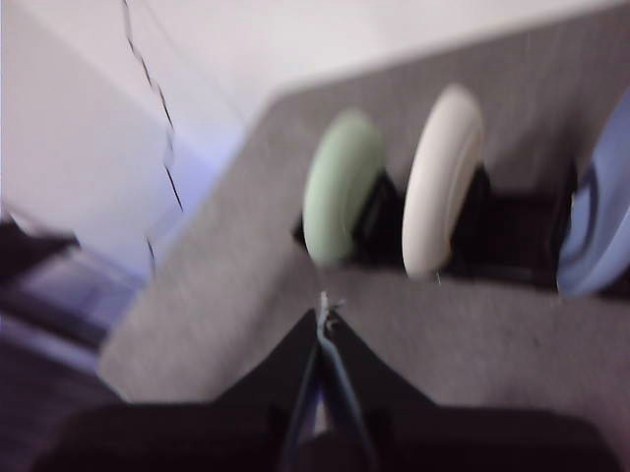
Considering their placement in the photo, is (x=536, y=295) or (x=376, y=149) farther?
(x=376, y=149)

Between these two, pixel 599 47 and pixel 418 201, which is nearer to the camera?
pixel 418 201

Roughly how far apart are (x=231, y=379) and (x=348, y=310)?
0.204 metres

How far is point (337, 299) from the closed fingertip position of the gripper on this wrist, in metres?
0.473

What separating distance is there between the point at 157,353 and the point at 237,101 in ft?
2.409

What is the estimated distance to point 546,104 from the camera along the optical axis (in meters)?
0.582

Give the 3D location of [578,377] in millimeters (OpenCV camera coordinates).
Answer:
(222, 124, 387)

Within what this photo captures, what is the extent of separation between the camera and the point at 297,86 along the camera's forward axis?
107.4 centimetres

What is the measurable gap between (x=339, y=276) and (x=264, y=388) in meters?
0.541

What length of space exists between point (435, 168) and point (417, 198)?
29mm

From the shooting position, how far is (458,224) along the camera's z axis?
483 millimetres

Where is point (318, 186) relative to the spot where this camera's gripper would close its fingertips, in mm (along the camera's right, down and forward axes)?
(-5, -77, 334)

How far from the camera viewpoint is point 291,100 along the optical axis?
1058mm

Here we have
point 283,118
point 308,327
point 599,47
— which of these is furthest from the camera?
point 283,118

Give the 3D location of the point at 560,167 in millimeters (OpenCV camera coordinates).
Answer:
(275, -78, 517)

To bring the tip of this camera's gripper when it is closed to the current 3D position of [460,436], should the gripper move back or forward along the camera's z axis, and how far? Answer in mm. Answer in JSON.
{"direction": "back", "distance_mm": 79}

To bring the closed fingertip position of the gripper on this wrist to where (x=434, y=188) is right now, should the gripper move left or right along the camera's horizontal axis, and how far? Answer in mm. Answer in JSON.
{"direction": "right", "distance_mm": 97}

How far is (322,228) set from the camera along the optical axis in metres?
0.491

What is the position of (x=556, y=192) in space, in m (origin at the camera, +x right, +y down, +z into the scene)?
(0.257, -0.047, 0.491)

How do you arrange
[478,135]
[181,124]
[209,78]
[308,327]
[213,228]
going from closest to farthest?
[308,327]
[478,135]
[213,228]
[209,78]
[181,124]

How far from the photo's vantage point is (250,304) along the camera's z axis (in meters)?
0.704

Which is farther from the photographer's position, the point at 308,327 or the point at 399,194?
the point at 399,194

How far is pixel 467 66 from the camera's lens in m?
0.730

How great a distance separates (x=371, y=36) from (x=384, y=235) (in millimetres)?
461

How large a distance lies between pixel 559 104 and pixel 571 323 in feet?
0.989

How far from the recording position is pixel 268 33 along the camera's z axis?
3.192ft

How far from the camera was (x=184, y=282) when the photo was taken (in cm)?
85.8
